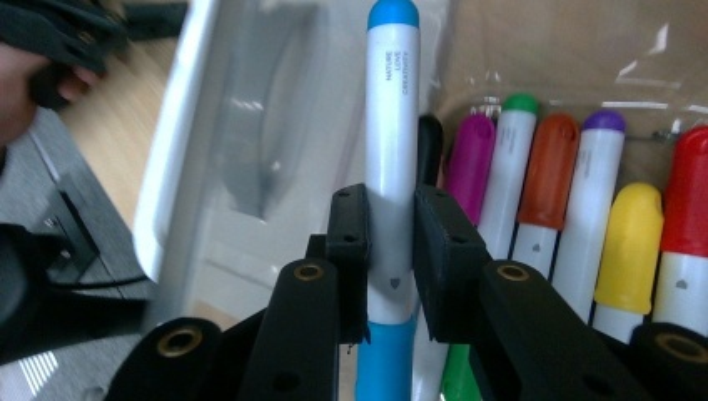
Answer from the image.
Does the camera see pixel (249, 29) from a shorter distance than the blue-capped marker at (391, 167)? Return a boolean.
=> false
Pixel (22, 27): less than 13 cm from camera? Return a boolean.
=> false
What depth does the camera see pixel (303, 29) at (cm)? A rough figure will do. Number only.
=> 20
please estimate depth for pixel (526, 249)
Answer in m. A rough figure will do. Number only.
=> 0.14
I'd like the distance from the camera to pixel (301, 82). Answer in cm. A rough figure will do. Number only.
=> 20
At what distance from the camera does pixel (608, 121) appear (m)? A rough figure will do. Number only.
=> 0.14
